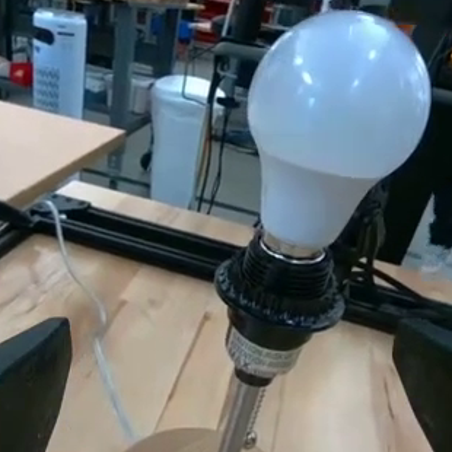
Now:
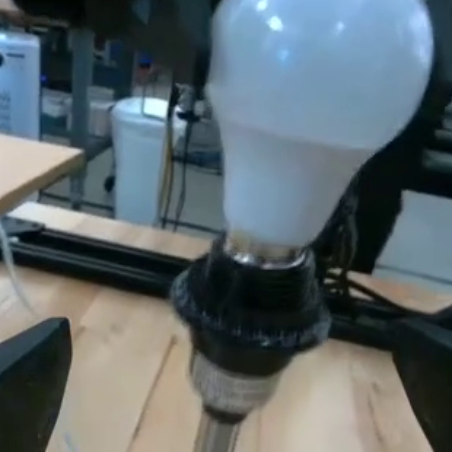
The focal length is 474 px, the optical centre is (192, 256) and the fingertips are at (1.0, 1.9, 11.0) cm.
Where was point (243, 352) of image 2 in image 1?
[271, 328]
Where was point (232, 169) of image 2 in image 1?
[268, 189]
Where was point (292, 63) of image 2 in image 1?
[317, 109]
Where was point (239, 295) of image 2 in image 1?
[270, 283]
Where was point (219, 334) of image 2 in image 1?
[252, 312]
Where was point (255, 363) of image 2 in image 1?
[280, 338]
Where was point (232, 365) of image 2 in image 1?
[261, 338]
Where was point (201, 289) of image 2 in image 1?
[240, 276]
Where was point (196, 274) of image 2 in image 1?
[236, 264]
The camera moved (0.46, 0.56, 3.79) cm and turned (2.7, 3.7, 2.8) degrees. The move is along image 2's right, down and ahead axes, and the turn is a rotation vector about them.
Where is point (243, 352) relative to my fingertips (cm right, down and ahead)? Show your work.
In image 1: (271, 328)
Lens distortion: small
Corrected for the turn = (271, 328) rotated by (-2.7, -3.7, -2.8) degrees = (244, 347)
Disparity in y = 347 - 352 = -5 px, too small to triangulate
Depth by eye: about 14.6 cm
Right of the camera = (x - centre x) * depth / focal length = (243 - 192) * 14.6 / 474 = 1.6 cm
Down from the camera = (y - centre y) * depth / focal length = (352 - 256) * 14.6 / 474 = 3.0 cm
From the fingertips = (right, down, depth) - fingertips = (1.6, 3.0, 14.6) - (1.0, 1.9, 11.0) = (0.6, 1.1, 3.6) cm
Between the fingers? no
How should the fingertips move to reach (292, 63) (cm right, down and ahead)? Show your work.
In image 1: (317, 109)
Lens distortion: small
Corrected for the turn = (317, 109) rotated by (-2.7, -3.7, -2.8) degrees = (277, 130)
Disparity in y = 130 - 63 = 67 px
Pixels from centre = 130 - 256 = -126 px
Depth = (focal length * move down - pixels from centre * move ahead) / disparity = (474 * 0.56 - (-126) * 3.79) / 67 = (265.44 - (-477.54)) / 67 = 742.98 / 67 = 11.1 cm
Right of the camera = (x - centre x) * depth / focal length = (292 - 192) * 11.1 / 474 = 2.3 cm
Down from the camera = (y - centre y) * depth / focal length = (63 - 256) * 11.1 / 474 = -4.5 cm
From the fingertips = (right, down, depth) - fingertips = (2.3, -4.5, 11.1) - (1.0, 1.9, 11.0) = (1.3, -6.4, 0.1) cm
Between the fingers? no
